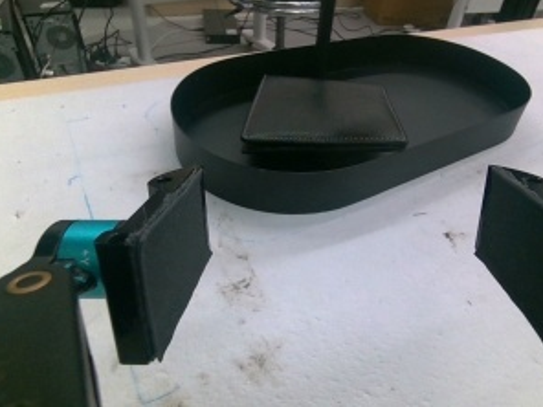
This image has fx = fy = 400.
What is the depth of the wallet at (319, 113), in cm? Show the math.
Actual size ≈ 9.8 cm
Edge pixels: (248, 114), (394, 112)
Size in pixels = √((394 − 248)² + (114 − 112)²) = 146 px
Distance = focal length × actual size ÷ size in pixels = 400 × 9.8 ÷ 146 = 26.8 cm
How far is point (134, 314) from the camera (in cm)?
7.2
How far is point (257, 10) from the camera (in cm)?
104.5
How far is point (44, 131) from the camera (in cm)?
26.7
